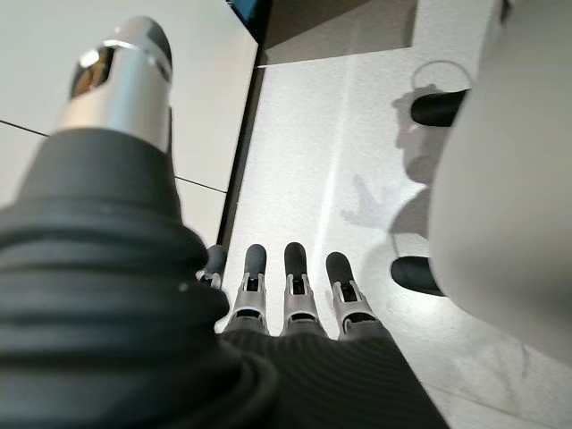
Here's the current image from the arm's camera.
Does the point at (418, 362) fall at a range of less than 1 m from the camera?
Yes
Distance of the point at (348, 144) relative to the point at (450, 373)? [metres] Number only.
0.460
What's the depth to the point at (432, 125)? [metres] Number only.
0.563
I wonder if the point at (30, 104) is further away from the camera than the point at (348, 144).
No
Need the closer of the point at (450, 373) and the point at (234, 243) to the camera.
point at (450, 373)
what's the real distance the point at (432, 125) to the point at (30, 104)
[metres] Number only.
0.637
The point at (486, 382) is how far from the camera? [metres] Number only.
0.481
